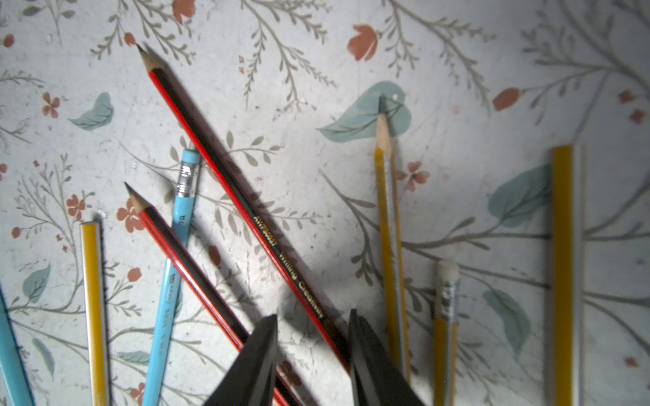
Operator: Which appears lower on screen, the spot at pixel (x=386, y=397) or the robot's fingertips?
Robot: the spot at pixel (x=386, y=397)
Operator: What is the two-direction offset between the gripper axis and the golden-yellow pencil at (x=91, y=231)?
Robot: 4.5 inches left; 0.9 inches up
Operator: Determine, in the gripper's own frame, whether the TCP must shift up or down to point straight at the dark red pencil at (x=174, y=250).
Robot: up
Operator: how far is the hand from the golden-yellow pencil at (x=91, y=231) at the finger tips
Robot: approximately 4.8 inches
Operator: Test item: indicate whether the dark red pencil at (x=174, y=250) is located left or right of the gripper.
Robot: left
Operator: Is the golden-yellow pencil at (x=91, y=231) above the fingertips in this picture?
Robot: yes
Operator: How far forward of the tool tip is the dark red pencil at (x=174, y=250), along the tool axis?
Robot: approximately 0.6 inches
